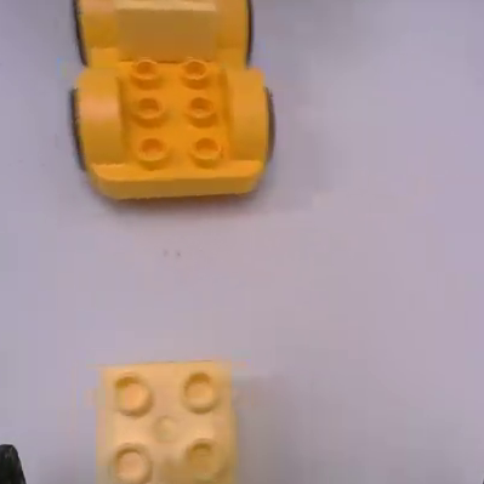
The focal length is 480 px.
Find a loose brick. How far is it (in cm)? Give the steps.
Pixel: (165, 461)
Endpoints: (98, 467), (236, 463)
Size in the image = √((236 - 98)² + (467 - 463)²) = 138 px
Real size ≈ 3.1 cm
Depth = focal length · real size / size in the image = 480 · 3.1 / 138 = 10.8 cm
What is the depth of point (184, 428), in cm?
10.9
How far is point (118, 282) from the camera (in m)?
0.15
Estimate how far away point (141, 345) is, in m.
0.14
